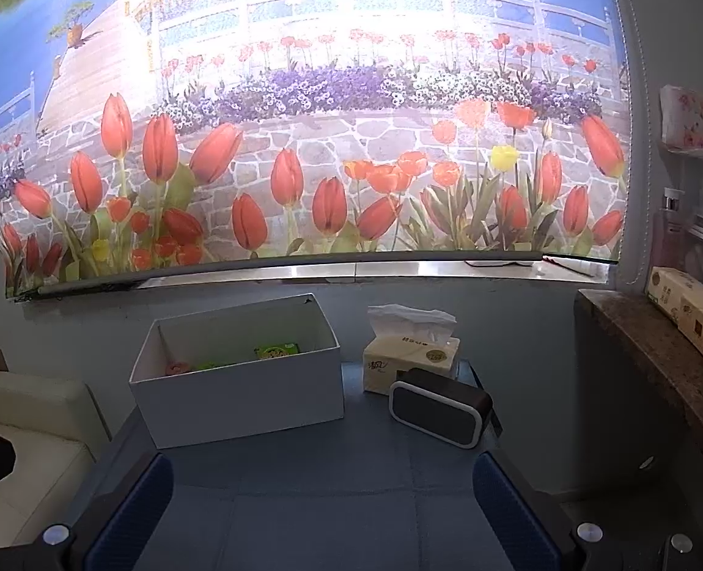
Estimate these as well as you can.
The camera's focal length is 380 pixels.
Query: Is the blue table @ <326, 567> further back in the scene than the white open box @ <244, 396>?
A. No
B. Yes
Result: A.
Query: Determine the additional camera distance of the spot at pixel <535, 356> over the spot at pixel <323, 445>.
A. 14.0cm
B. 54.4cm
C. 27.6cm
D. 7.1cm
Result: C.
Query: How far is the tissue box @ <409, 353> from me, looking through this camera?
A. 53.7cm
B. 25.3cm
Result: A.
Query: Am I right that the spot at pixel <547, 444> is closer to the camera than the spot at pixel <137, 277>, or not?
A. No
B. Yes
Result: A.
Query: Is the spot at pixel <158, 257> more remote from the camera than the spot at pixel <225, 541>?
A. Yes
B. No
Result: A.
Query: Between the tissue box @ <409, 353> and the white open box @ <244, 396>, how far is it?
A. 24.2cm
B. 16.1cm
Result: A.
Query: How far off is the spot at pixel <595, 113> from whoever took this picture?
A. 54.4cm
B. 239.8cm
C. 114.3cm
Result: A.
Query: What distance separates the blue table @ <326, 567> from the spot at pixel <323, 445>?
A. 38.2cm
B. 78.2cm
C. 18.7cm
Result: C.
